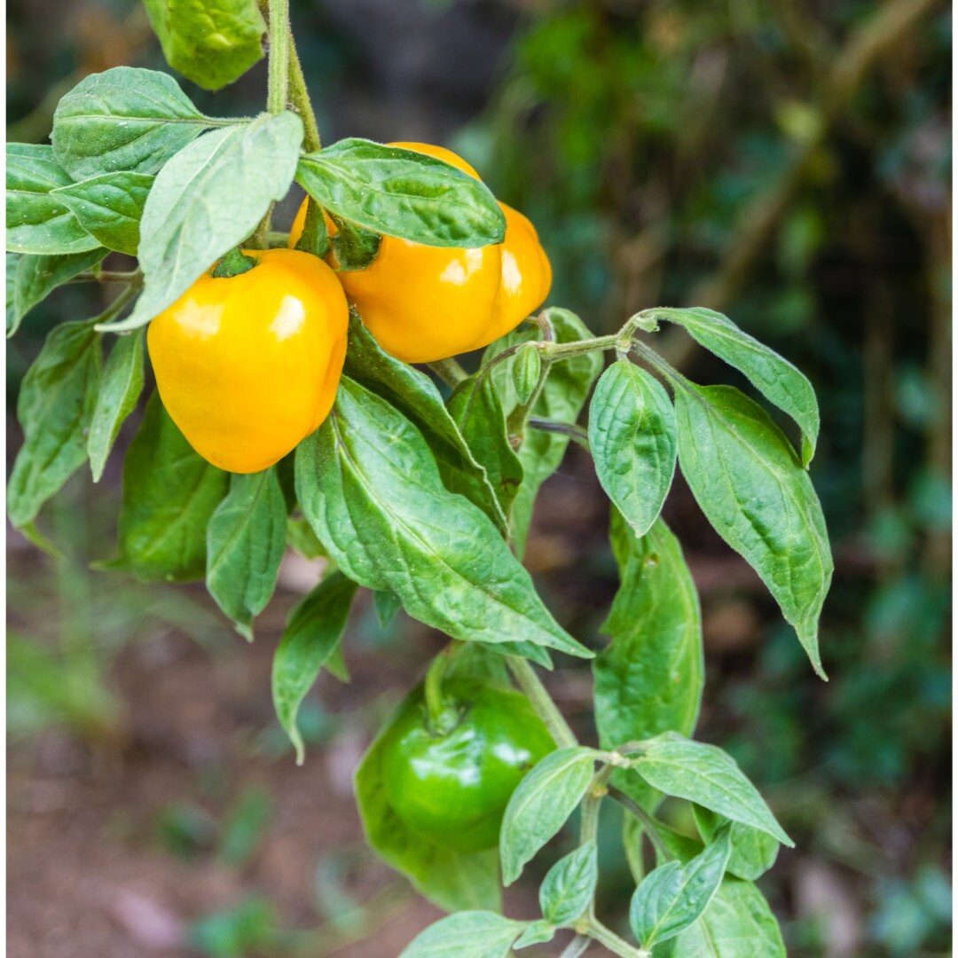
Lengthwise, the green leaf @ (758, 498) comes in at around 6.9 centimeters.
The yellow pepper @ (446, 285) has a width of 4.4 centimeters.
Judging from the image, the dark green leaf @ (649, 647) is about 6.9 centimeters long.
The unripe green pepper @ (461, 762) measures 4.3 centimeters across.
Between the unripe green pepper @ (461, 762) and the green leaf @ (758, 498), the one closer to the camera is the green leaf.
